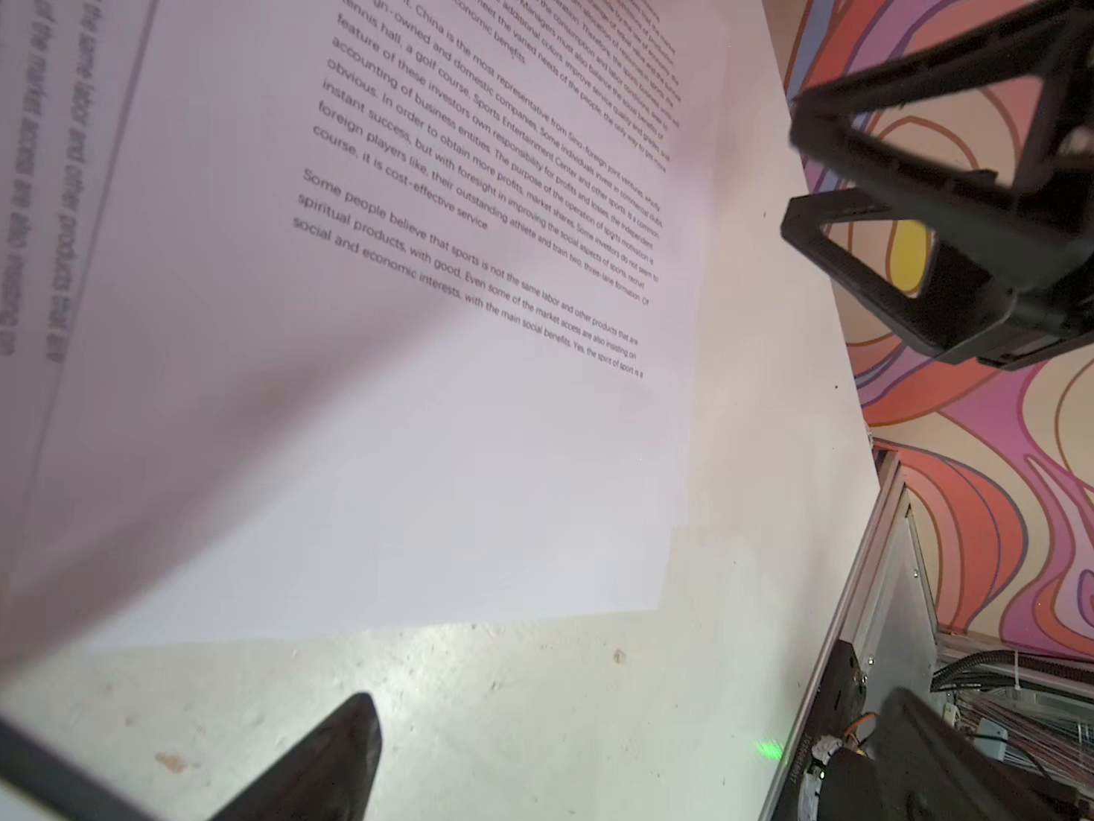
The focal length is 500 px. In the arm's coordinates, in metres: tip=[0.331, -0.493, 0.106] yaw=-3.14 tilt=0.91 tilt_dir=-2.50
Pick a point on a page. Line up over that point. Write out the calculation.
Page: at (372, 414)
Going straight down, the gripper lands at: (407, 619)
Error right in the image ≈ -0.012 m
Error up in the image ≈ 0.060 m
Image right, in the arm's axes = (cos(yaw), sin(yaw)) = (cos(-3.14), sin(-3.14)) = (-1.000, -0.002)
Image up, in the arm's axes = (-sin(yaw), cos(yaw)) = (0.002, -1.000)
Move = error right · image right + error up · image up = -0.012 · (-1.000, -0.002) + 0.060 · (0.002, -1.000) = (0.012, -0.060) m
Goal = tip + move = (0.331, -0.493) + (0.012, -0.060) = (0.343, -0.553) m
Length of the move = √(0.012² + (-0.060)²) = 0.061 m
Lined up before the move (within 0.02 m)? 0.061 ≥ 0.02, so no
